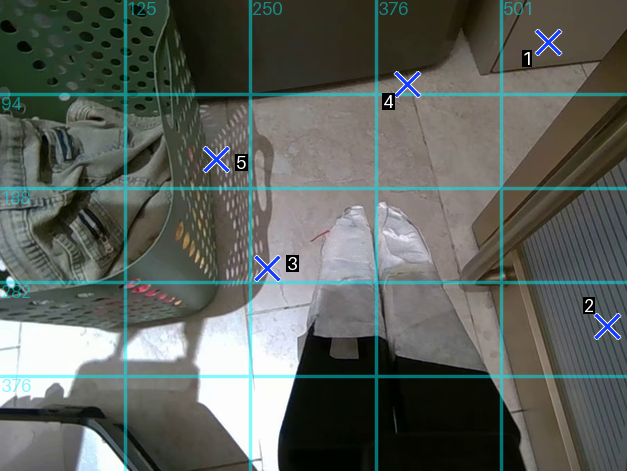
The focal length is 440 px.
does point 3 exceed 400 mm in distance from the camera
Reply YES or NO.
YES
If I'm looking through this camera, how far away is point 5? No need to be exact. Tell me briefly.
Maybe 754 mm.
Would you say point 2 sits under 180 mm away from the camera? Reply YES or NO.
NO
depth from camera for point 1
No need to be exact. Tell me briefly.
724 mm or so.
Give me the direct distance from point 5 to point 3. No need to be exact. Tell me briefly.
Somewhere around 212 mm.
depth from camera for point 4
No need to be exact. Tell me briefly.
Maybe 793 mm.
